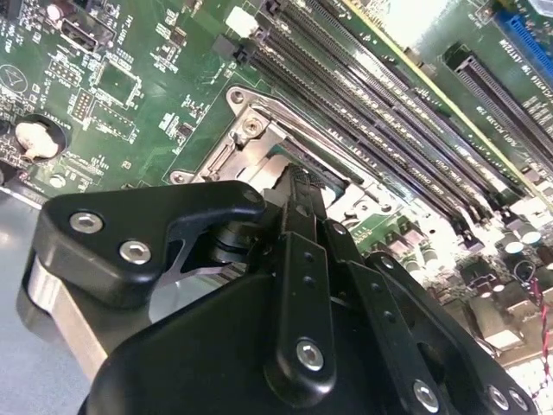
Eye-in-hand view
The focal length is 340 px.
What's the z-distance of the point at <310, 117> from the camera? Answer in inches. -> 6.0in
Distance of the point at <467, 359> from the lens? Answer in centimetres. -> 8.4cm
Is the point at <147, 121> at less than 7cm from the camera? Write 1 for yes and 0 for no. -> 0
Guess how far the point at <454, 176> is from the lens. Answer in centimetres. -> 16.5cm
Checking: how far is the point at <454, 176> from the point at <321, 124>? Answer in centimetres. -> 7.1cm
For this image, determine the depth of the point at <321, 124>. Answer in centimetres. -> 15.3cm
